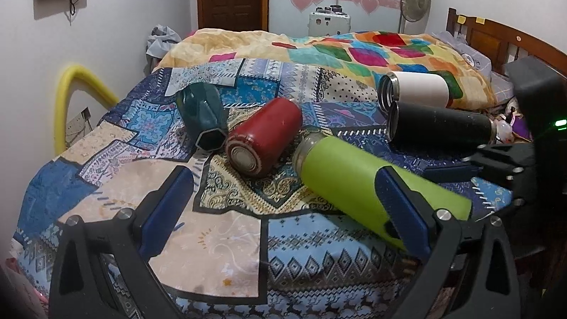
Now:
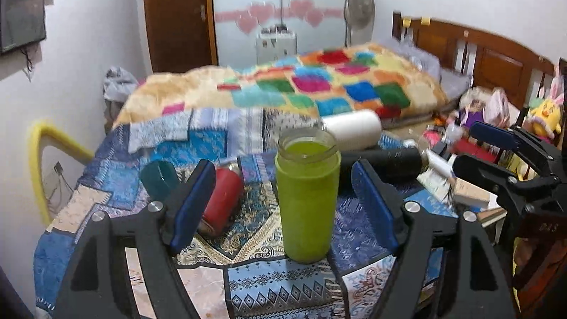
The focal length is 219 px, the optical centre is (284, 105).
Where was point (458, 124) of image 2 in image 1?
[508, 122]
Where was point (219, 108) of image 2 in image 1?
[274, 59]
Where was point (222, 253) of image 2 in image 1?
[263, 198]
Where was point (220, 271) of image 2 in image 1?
[258, 221]
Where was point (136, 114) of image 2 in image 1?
[180, 60]
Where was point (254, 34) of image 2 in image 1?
[308, 12]
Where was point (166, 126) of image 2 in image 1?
[212, 71]
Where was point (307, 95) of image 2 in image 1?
[365, 65]
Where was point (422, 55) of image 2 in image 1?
[474, 54]
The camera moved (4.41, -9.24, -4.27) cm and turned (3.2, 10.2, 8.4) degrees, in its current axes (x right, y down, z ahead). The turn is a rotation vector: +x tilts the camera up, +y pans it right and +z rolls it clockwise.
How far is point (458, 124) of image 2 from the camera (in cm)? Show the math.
Same point in image 1: (508, 122)
Lens distortion: too large to triangulate
Estimated depth ≈ 61.3 cm
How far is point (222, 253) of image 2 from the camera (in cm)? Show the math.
Same point in image 1: (263, 198)
Lens distortion: too large to triangulate
Estimated depth ≈ 24.6 cm
